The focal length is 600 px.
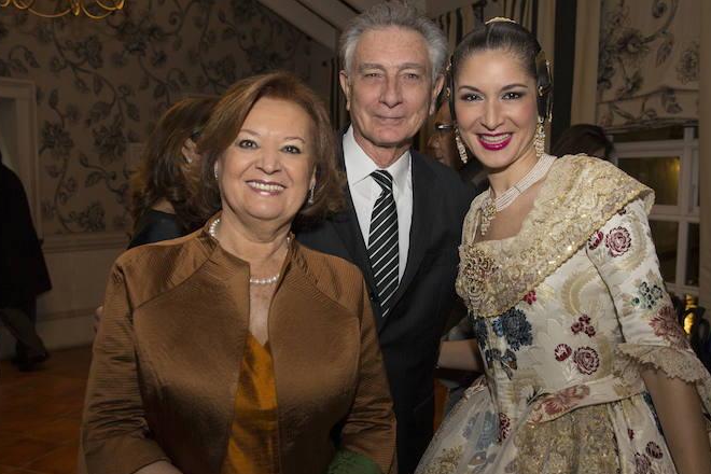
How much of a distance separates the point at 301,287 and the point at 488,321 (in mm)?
422

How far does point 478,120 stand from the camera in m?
1.29

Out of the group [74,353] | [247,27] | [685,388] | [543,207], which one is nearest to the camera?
[685,388]

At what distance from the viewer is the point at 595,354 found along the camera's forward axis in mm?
1200

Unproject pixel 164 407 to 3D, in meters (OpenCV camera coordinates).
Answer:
(-0.36, 0.32, 1.14)

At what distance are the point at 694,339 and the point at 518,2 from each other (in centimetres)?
266

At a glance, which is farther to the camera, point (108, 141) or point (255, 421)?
point (108, 141)

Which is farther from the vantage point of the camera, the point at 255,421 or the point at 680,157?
the point at 680,157

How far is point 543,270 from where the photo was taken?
3.90ft

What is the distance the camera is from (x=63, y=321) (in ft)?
19.0

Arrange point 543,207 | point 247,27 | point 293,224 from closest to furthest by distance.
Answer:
point 543,207, point 293,224, point 247,27

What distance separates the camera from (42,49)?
18.0 ft

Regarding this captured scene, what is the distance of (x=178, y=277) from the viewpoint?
1175mm

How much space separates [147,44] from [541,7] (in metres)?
3.93

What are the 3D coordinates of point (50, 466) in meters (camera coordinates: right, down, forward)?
(-1.71, 1.29, 3.36)

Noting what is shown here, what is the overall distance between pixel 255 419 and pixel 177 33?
593 centimetres

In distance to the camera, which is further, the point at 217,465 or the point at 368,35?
the point at 368,35

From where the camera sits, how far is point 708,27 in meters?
3.01

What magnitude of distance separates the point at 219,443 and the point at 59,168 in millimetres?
5311

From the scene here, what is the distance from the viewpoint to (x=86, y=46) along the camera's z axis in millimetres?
5730

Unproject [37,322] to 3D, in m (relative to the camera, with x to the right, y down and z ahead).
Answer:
(-2.97, 0.80, 5.64)

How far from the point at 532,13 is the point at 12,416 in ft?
14.8

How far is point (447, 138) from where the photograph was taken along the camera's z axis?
256 cm
